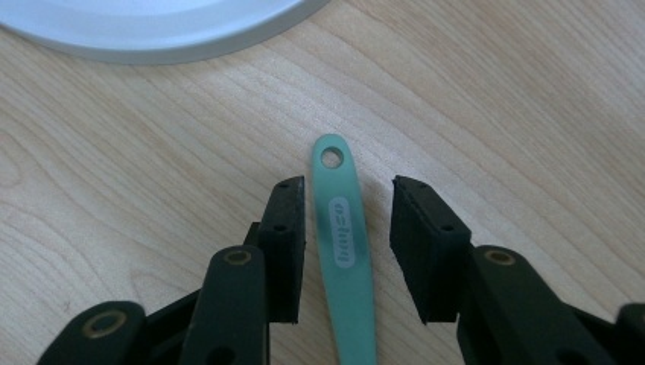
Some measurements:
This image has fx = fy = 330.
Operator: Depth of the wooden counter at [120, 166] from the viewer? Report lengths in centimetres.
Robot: About 12.1 centimetres.
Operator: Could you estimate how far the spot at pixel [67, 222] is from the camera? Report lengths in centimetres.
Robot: Around 12.0 centimetres.
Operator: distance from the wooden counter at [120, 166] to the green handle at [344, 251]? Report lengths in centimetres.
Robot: About 8.7 centimetres apart.
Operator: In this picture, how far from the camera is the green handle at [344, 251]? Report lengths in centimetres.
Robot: It's 11.8 centimetres away.
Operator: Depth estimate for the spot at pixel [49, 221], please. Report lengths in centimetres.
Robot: 12.0 centimetres from the camera.
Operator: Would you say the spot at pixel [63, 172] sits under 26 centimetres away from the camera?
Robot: Yes
